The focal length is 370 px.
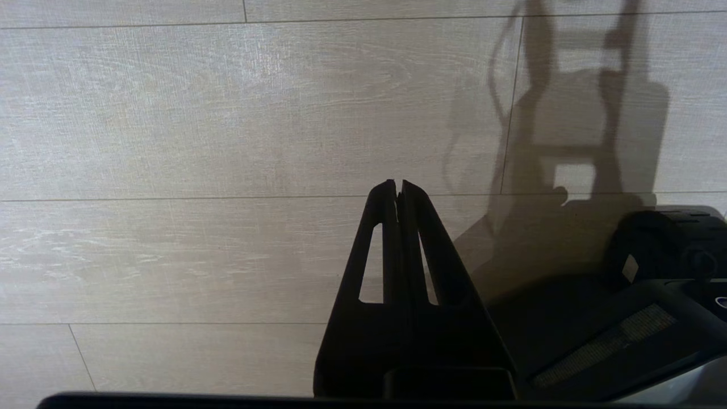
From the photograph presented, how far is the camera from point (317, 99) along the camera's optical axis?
413 millimetres

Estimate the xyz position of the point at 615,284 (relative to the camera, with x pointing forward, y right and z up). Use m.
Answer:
(0.458, 0.313, -0.097)

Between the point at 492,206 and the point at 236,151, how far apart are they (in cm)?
31.9

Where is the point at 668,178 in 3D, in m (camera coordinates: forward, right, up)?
(0.440, 0.365, 0.035)

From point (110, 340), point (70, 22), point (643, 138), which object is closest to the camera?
point (70, 22)

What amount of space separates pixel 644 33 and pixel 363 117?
11.97 inches

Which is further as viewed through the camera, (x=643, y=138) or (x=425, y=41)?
(x=643, y=138)

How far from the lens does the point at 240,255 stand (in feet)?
1.618

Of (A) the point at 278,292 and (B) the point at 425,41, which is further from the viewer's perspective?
(A) the point at 278,292

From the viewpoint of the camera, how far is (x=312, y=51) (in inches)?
15.51

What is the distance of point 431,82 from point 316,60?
0.127 meters

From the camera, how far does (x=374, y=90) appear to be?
408 mm

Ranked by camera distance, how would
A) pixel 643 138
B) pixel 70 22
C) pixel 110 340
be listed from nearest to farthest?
pixel 70 22 → pixel 643 138 → pixel 110 340

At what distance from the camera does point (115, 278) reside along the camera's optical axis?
0.512 m

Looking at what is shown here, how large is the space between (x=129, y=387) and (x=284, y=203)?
1.418 feet

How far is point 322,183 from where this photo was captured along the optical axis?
451 millimetres

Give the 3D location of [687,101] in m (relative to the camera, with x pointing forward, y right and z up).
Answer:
(0.405, 0.356, 0.117)

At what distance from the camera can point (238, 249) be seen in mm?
489

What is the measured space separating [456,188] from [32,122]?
50.8 centimetres

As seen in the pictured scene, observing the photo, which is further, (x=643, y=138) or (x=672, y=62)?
(x=643, y=138)

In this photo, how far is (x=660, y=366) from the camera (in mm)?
247

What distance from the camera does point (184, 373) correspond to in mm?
579

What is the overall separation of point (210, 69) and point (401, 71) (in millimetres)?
210
